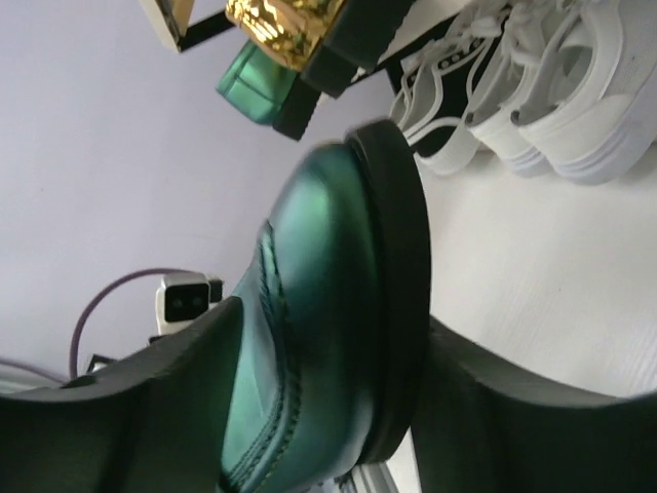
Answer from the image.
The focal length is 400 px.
Of the point at (412, 172) and the point at (335, 127), the one sitting further away is the point at (335, 127).
Relative to the camera, the point at (226, 28) sits at a depth of 57.3 centimetres.
The distance of the point at (620, 72) from the point at (532, 70) is about 7.2 centimetres.
Looking at the point at (366, 289) and the point at (532, 70), what sits nearer the lens is the point at (366, 289).
In this image, the depth of the point at (174, 365) is roughly 8.3 centimetres.
The distance separating the point at (335, 127) and the point at (412, 172) is roughly 79.7 centimetres.
The picture puts the point at (620, 72) at a depth of 26.7 centimetres.
